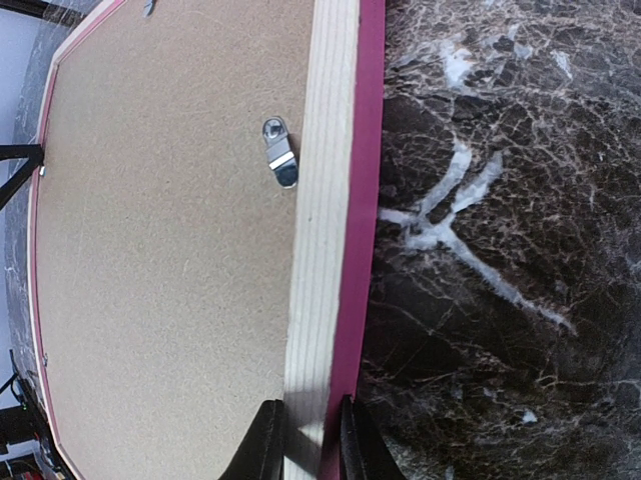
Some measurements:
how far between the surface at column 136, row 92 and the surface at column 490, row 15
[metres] 0.161m.
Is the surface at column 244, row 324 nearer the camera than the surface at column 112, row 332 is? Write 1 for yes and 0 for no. 1
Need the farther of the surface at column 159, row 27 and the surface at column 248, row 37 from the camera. The surface at column 159, row 27.
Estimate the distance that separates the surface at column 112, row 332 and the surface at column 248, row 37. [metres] 0.164m.
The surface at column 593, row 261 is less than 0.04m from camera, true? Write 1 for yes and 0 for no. 0
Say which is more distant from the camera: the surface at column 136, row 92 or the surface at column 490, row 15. The surface at column 136, row 92.
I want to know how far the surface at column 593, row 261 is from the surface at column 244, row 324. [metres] 0.107m.
